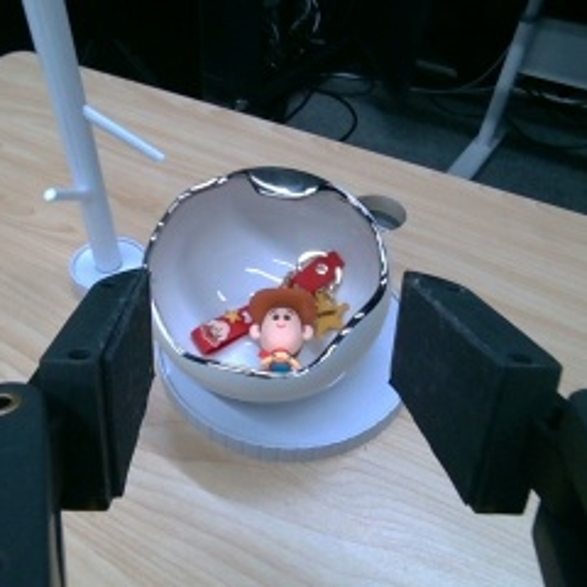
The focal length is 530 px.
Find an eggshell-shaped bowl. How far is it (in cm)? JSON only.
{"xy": [265, 214], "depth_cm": 34.1}
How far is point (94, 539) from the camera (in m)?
0.276
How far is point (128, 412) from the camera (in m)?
0.085
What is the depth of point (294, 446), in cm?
29.2
